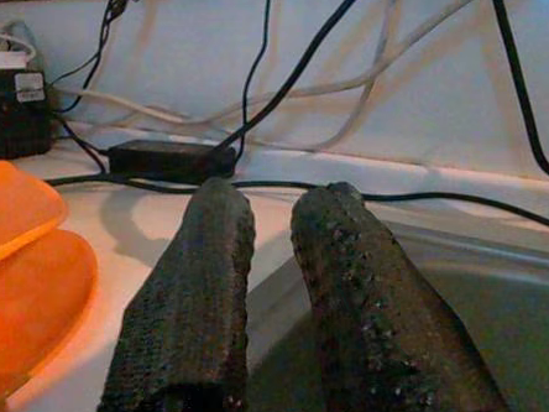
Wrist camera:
[request] At what distance from the camera does the surface at (x=407, y=126) appear?
[reply] 45.0 cm
[request] how much behind the surface at (x=393, y=276) is the surface at (x=123, y=182)
[reply] 42.3 cm
[request] Calculate the distance from the surface at (x=183, y=6) to the surface at (x=427, y=176).
[reply] 30.5 cm
[request] is the surface at (x=412, y=222) nearer to camera compared to the surface at (x=183, y=6)
[reply] yep
[request] What is the distance between the camera and the surface at (x=427, y=176)?
[reply] 45.1 cm
[request] Looking at this photo, what's the depth of the surface at (x=460, y=241)?
[reply] 38.9 cm
